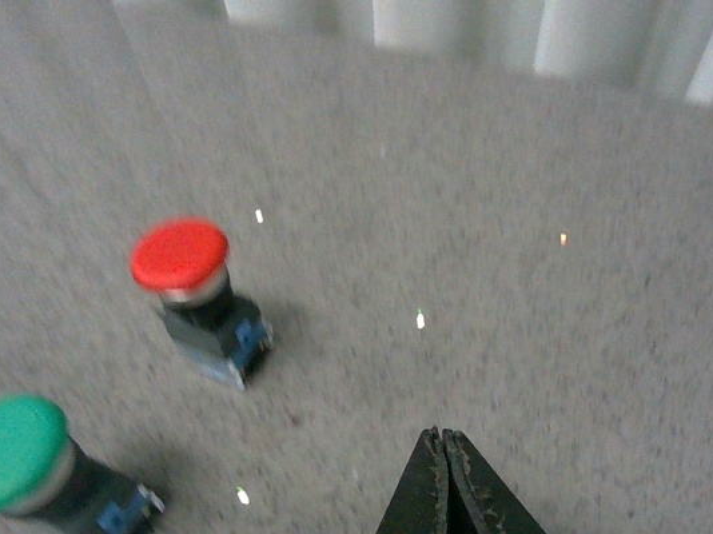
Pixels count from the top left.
gripper opening for the red-capped button seen at 182,252: 0.037 m
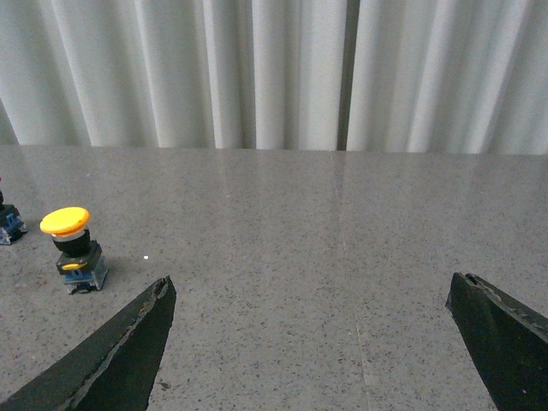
gripper opening for the yellow cap seen at 65,222: 0.036 m
